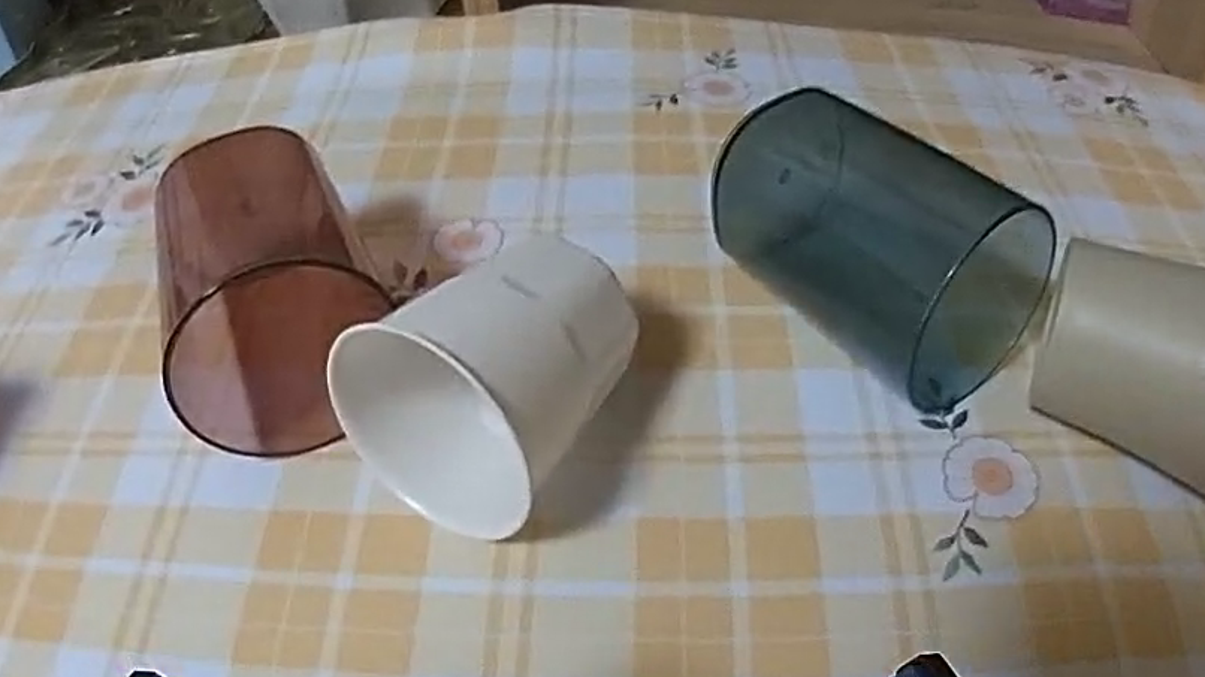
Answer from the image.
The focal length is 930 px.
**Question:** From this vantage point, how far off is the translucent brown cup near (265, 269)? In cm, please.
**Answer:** About 22.7cm.

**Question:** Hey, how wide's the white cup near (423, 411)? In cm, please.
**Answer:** About 5.4cm.

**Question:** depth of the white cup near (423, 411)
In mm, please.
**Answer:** About 253mm.

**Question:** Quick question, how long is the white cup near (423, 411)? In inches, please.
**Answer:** About 3.3in.

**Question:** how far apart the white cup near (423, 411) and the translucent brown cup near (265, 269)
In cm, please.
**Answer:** About 5.9cm.

